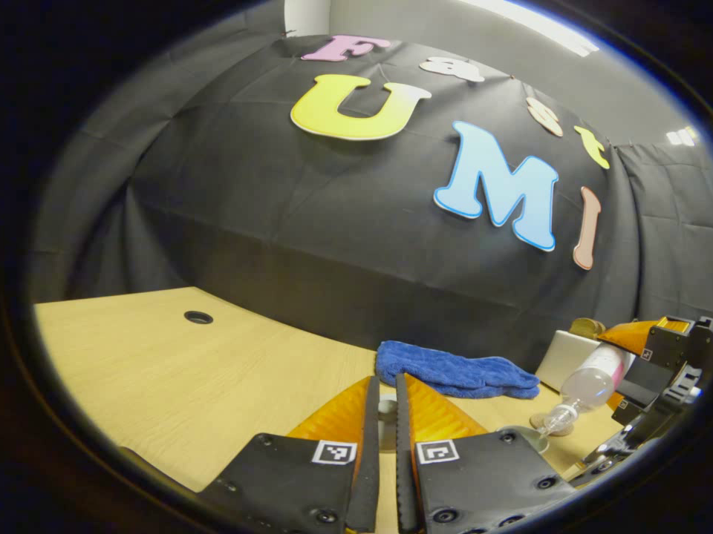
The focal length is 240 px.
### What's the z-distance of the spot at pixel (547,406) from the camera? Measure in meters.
Close to 0.273 m.

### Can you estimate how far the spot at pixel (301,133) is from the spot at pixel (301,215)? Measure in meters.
Somewhere around 0.251 m.

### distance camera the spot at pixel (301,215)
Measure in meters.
It's 0.499 m away.

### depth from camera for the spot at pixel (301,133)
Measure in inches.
Its depth is about 19.5 in.

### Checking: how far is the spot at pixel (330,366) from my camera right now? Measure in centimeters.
Roughly 36.3 cm.

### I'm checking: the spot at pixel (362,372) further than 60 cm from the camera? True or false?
False

